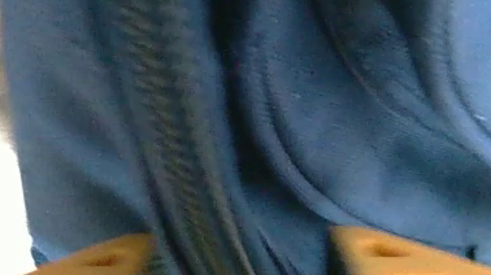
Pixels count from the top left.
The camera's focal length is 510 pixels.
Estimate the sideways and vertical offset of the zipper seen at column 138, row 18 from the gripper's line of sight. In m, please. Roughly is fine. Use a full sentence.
The end effector points straight at the zipper seen at column 138, row 18 after shifting 0.01 metres to the left and 0.05 metres up.

